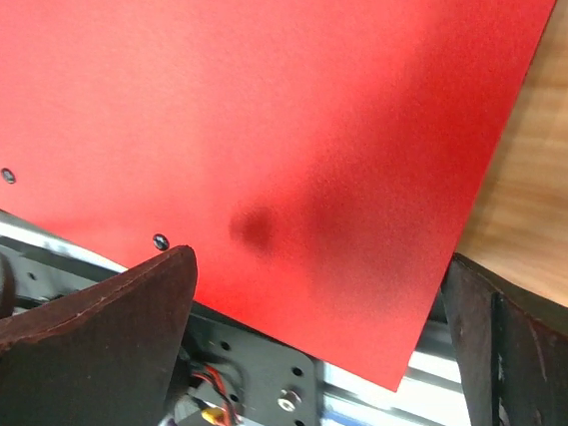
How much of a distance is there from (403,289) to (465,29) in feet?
0.27

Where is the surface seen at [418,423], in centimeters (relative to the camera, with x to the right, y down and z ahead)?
(6.3, 9.9, 19.5)

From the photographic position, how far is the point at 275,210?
150 mm

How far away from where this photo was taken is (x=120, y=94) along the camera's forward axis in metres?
0.16

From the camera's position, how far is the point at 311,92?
0.12 meters

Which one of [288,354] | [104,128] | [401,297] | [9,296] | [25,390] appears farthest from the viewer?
[9,296]

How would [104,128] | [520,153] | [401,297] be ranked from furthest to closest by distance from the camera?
[104,128] > [401,297] > [520,153]

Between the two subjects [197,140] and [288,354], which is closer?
[197,140]

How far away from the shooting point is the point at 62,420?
3.28 inches

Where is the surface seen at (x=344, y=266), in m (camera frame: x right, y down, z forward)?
(0.022, 0.019, 0.147)

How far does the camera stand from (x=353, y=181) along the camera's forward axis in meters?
0.13

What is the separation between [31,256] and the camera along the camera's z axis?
10.97 inches

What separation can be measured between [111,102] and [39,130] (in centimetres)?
4.7

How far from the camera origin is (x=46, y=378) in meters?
0.08

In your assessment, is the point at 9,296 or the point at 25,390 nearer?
the point at 25,390

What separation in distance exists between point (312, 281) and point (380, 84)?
76mm

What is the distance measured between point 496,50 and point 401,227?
5.7 cm

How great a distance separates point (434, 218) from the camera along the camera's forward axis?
0.406 ft

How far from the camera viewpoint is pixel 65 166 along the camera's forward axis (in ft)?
0.62

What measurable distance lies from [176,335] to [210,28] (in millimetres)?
94

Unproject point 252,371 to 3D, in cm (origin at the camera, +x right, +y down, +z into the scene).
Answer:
(-1.6, 8.2, 22.5)

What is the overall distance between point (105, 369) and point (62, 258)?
0.20 m

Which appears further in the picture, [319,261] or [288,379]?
[288,379]
